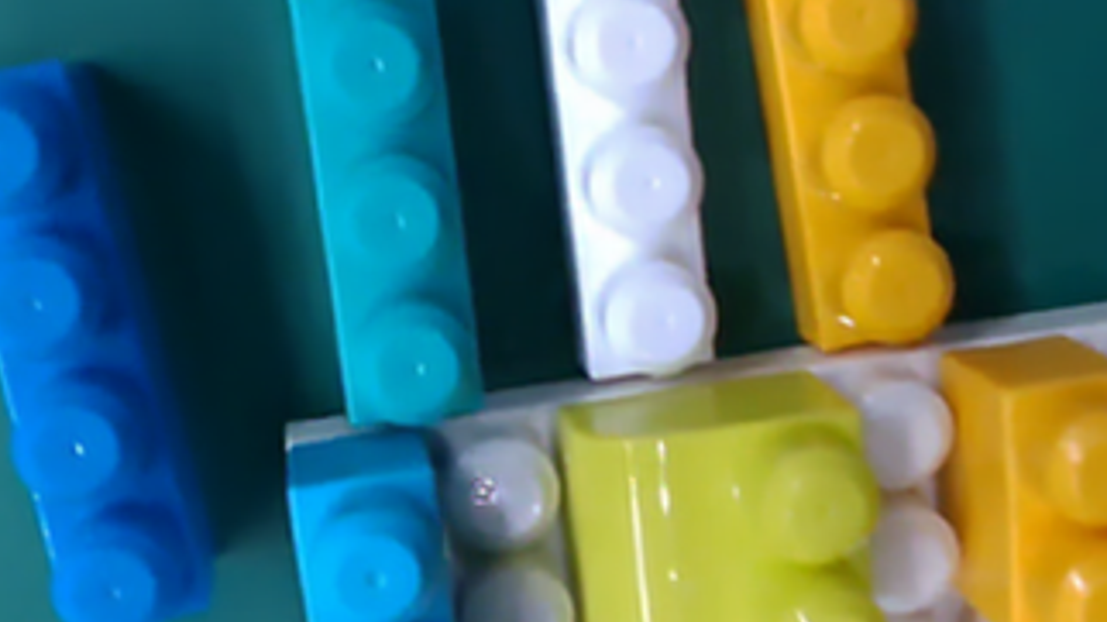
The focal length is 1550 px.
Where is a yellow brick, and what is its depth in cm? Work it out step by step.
Position in the image: (723, 496)
Opposite edges: (574, 558), (869, 531)
Size in the image = √((869 − 574)² + (558 − 531)²) = 296 px
True size ≈ 6.8 cm
Distance = focal length × true size ÷ size in the image = 1550 × 6.8 ÷ 296 = 35.6 cm
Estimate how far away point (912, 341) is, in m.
0.380
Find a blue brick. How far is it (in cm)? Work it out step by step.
Position in the image: (12, 121)
Opposite edges: (2, 370), (151, 331)
Size in the image = √((151 − 2)² + (370 − 331)²) = 154 px
True size ≈ 3.3 cm
Distance = focal length × true size ÷ size in the image = 1550 × 3.3 ÷ 154 = 33.2 cm
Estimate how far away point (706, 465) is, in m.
0.335
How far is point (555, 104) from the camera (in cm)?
35.9
